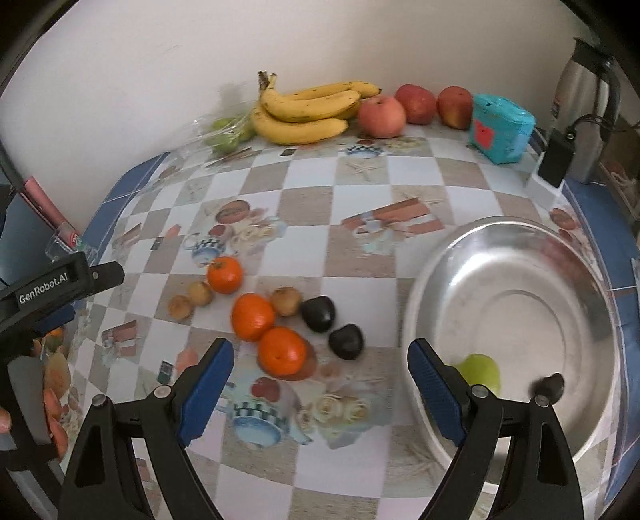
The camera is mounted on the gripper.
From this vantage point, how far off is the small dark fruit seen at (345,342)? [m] 0.171
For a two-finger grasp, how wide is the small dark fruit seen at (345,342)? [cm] 2.5
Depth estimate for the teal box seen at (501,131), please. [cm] 21.2
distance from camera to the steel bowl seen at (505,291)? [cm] 17.7
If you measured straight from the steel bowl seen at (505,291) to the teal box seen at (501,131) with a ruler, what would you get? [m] 0.217
